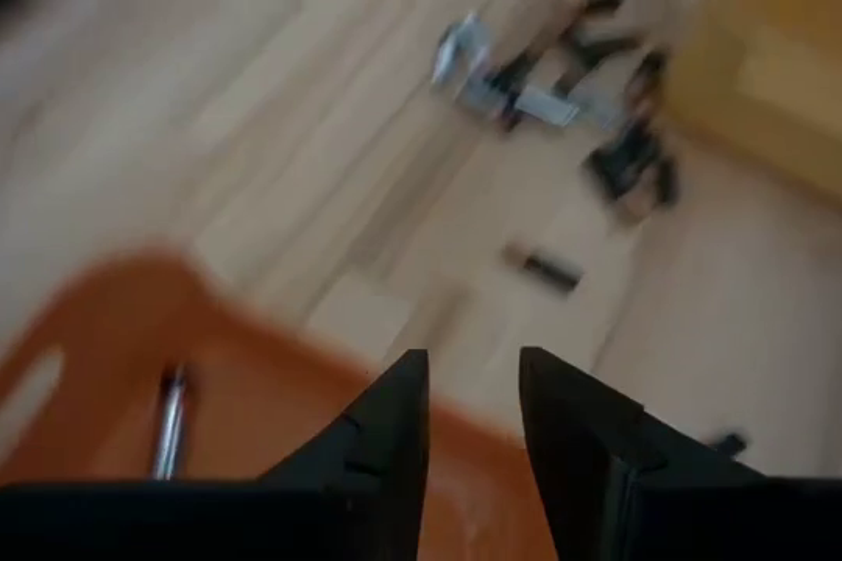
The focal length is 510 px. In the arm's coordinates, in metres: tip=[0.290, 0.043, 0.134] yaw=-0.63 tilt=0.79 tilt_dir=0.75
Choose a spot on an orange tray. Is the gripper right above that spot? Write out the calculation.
Orange tray: at (134, 320)
Spot straight below the gripper: (390, 446)
Offset right in the image ≈ -0.103 m
Offset up in the image ≈ 0.038 m
Image right, in the arm's axes = (cos(yaw), sin(yaw)) = (cos(-0.63), sin(-0.63)) = (0.808, -0.589)
Image up, in the arm's axes = (-sin(yaw), cos(yaw)) = (0.589, 0.808)
Move = offset right * image right + offset up * image up = -0.103 * (0.808, -0.589) + 0.038 * (0.589, 0.808) = (-0.061, 0.091) m
Goal = tip + move = (0.290, 0.043) + (-0.061, 0.091) = (0.229, 0.134) m
Length of the move = sqrt((-0.061)^2 + 0.091^2) = 0.110 m
Lined up (within 0.02 m)? 0.110 >= 0.02, so no
